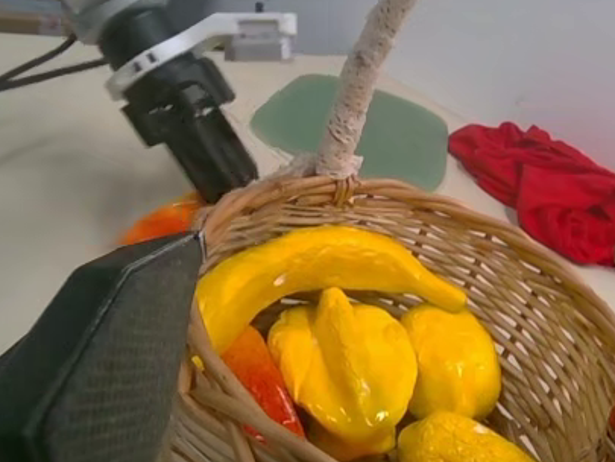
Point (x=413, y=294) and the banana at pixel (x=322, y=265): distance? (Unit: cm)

~5.4 centimeters

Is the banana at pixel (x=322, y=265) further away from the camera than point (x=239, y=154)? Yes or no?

no

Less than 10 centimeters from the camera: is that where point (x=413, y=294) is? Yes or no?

no

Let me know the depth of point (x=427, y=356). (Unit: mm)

~288 millimeters

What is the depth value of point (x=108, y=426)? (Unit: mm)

~68 millimeters

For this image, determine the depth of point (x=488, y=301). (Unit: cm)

~31.6 centimeters

